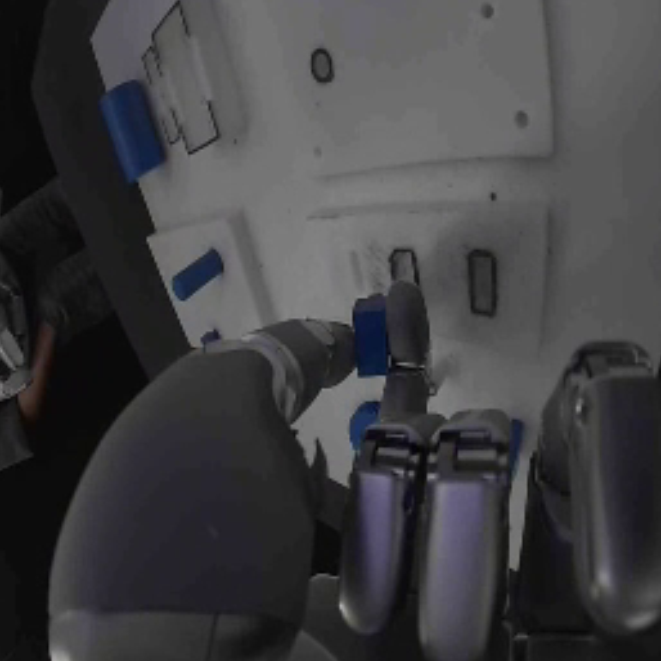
I'm trying to figure out if the spot at pixel (x=111, y=104) or the spot at pixel (x=448, y=45) is closer to the camera. Which? Answer in JSON.
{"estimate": "spot at pixel (x=448, y=45)"}
I'm trying to figure out if the spot at pixel (x=433, y=142) or the spot at pixel (x=394, y=165) is closer to the camera. Which? Answer in JSON.
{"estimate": "spot at pixel (x=433, y=142)"}
I'm trying to figure out if the spot at pixel (x=523, y=19) or the spot at pixel (x=376, y=45) is closer to the camera. Which? Answer in JSON.
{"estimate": "spot at pixel (x=523, y=19)"}
Give me the range from the camera to the spot at pixel (x=135, y=99). [centimeters] Answer in JSON.
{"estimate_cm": 21.8}
